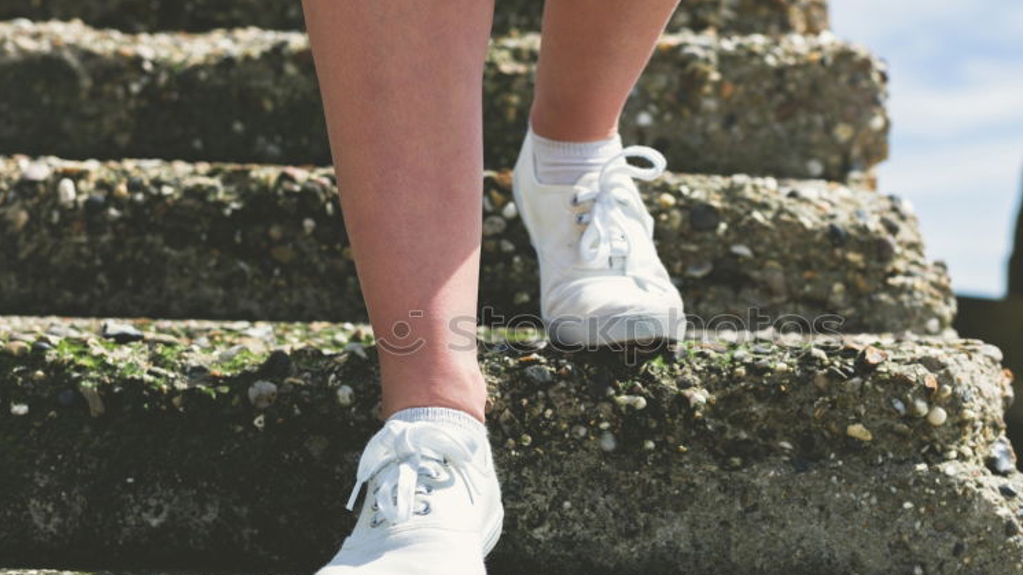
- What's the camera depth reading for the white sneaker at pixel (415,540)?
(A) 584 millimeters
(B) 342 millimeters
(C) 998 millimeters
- C
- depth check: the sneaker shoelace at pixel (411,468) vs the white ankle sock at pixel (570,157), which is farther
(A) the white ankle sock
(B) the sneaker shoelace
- A
